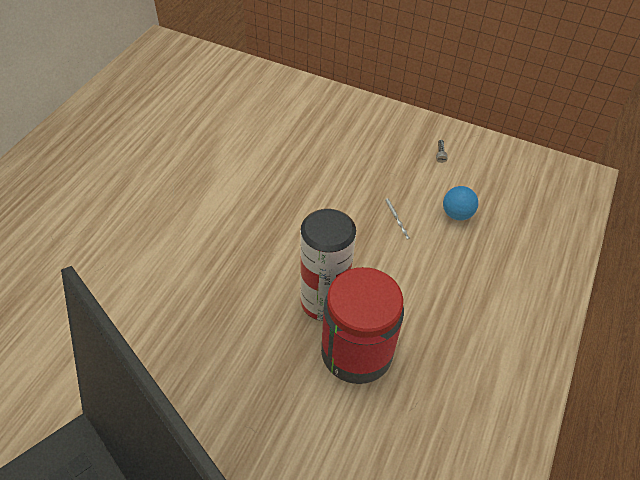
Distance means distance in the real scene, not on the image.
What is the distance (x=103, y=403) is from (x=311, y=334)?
233mm

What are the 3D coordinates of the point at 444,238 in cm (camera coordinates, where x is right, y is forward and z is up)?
(15.2, 73.7, 0.2)

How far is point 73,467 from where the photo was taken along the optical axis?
21.49 inches

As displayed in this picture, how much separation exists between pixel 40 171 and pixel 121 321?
26.9 centimetres

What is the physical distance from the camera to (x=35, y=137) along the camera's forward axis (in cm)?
82.8

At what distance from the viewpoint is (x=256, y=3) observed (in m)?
1.272

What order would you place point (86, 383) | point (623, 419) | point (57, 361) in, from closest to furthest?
point (86, 383), point (57, 361), point (623, 419)

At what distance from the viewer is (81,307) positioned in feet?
1.419

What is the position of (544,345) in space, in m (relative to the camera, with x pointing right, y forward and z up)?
(0.242, 0.650, -0.114)

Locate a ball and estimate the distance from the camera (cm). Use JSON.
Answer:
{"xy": [460, 203], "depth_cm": 72.4}

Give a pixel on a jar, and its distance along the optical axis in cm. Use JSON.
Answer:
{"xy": [361, 324], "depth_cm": 53.4}

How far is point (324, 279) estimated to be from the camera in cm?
59.3

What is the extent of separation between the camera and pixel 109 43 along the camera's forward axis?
0.919 meters

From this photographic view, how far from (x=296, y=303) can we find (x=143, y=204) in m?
0.243

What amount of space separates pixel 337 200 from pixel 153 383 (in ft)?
1.406

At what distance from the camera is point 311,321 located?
660mm

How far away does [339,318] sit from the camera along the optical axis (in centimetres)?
53.8

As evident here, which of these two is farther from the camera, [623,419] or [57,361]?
[623,419]

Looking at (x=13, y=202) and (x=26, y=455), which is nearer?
(x=26, y=455)
